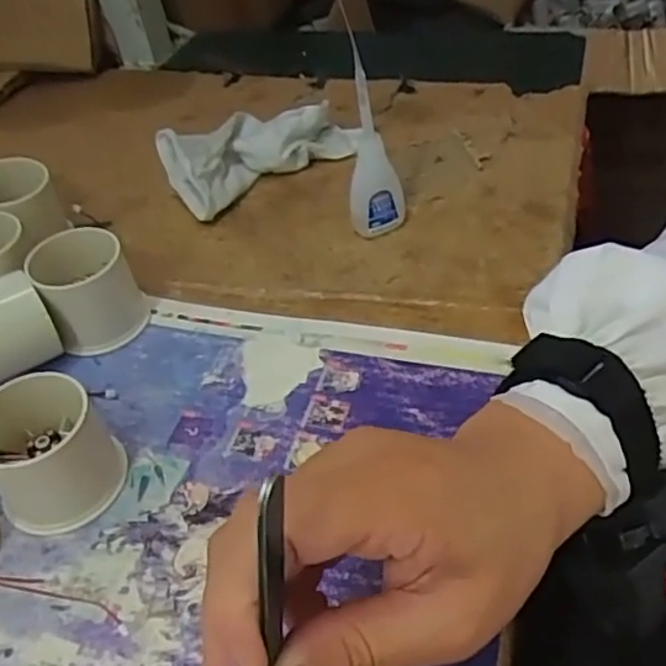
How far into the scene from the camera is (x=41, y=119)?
24.10 inches

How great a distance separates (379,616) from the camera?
18.9cm

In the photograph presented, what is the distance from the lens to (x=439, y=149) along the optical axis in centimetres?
51.4

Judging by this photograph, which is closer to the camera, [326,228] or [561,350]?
[561,350]

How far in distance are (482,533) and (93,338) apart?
0.27 meters

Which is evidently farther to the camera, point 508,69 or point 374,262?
point 508,69

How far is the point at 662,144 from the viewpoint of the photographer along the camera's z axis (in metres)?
1.28

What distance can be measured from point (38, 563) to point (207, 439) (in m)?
0.09

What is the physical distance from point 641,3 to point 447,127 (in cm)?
119.9

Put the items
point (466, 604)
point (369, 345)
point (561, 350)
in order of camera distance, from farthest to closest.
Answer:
point (369, 345) → point (561, 350) → point (466, 604)

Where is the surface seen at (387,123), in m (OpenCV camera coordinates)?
(0.044, -0.166, 0.547)

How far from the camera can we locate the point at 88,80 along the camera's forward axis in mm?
656

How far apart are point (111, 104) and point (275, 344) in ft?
1.15

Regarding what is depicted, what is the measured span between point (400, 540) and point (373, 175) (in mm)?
285

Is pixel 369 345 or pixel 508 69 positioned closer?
pixel 369 345

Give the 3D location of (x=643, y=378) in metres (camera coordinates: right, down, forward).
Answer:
(0.120, 0.017, 0.266)

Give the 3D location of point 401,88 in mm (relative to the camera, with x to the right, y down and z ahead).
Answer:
(59, -210, 590)

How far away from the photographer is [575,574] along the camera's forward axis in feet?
0.83

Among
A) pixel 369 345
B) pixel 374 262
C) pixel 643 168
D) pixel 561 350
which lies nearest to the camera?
pixel 561 350

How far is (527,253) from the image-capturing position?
1.359 feet

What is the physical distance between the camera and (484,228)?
438 mm

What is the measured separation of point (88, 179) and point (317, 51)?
0.31m

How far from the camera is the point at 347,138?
53.2 cm
